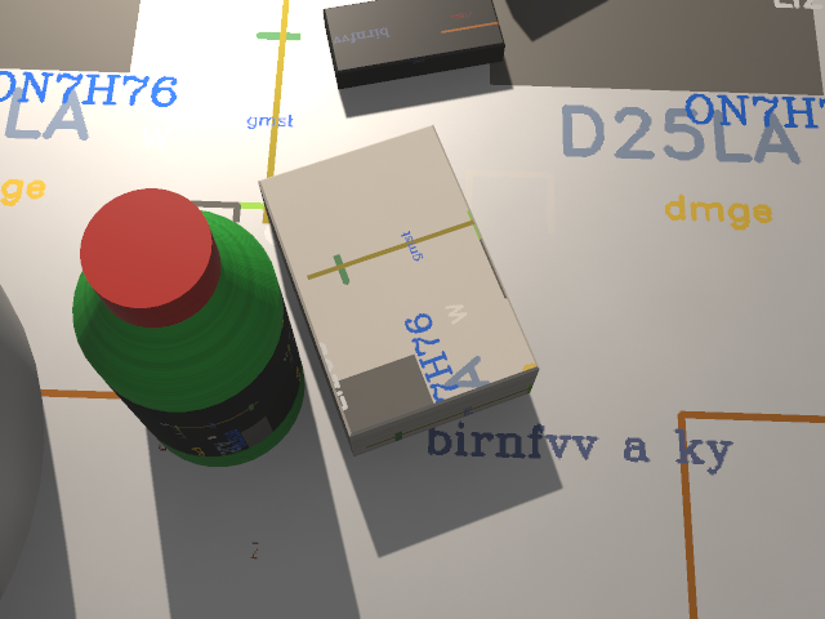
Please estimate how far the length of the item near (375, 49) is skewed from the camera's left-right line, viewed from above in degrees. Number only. 12
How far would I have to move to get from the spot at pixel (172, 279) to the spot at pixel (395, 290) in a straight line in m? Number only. 0.102
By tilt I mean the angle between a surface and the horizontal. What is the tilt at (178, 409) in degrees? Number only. 89
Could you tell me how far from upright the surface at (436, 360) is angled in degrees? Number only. 90
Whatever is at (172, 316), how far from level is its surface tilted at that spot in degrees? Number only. 89
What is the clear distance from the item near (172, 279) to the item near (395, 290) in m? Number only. 0.006
